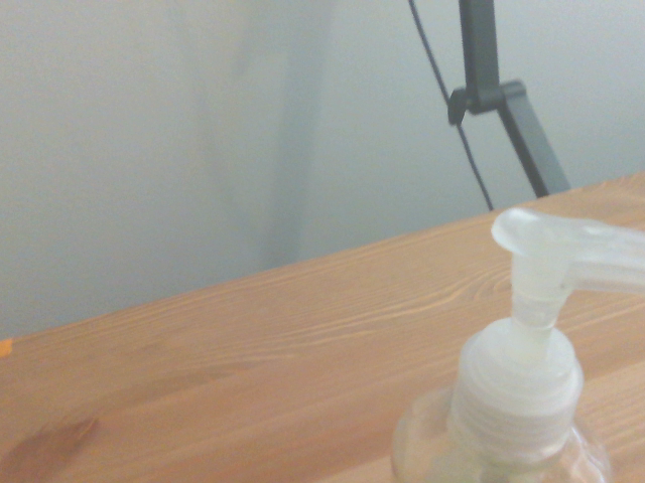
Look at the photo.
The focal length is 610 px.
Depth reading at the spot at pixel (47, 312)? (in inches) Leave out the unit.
26.7

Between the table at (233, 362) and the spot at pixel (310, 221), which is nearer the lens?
table at (233, 362)

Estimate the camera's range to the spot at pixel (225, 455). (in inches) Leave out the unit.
11.7

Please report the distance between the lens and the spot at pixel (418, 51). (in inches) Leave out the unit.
26.8

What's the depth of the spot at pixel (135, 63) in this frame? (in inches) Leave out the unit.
22.9

